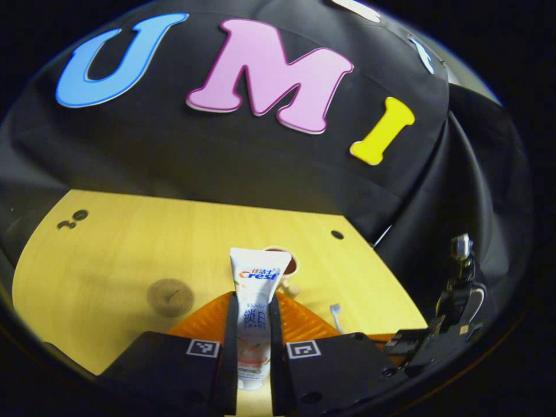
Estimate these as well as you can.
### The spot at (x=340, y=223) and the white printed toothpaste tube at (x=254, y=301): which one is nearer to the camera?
The white printed toothpaste tube at (x=254, y=301).

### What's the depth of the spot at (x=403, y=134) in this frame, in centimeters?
52.7 cm.

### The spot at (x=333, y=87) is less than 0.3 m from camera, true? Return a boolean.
False

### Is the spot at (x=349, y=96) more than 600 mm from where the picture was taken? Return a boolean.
False

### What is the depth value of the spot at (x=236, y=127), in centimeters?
41.6 cm.

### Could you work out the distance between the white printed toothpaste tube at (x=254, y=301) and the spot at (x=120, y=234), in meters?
0.437 m.

